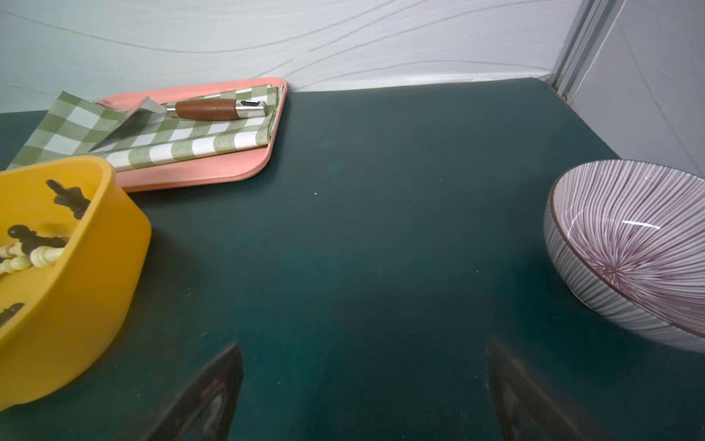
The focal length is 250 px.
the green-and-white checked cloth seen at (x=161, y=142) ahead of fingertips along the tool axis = 0.262 metres
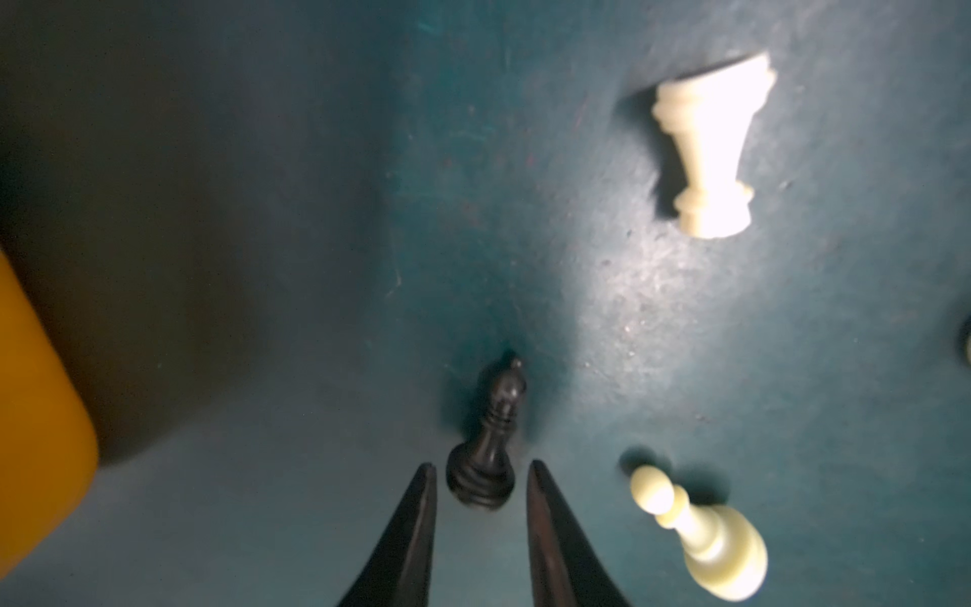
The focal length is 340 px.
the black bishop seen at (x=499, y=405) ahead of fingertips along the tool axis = 0.005 metres
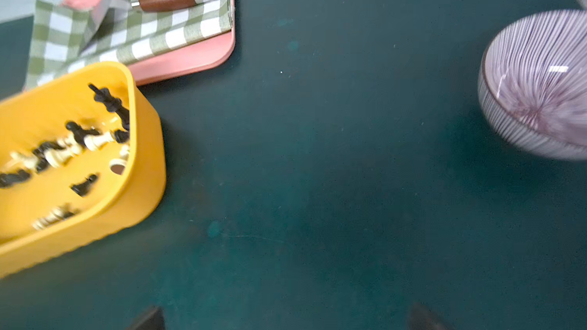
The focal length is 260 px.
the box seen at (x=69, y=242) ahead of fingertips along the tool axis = 0.130 metres
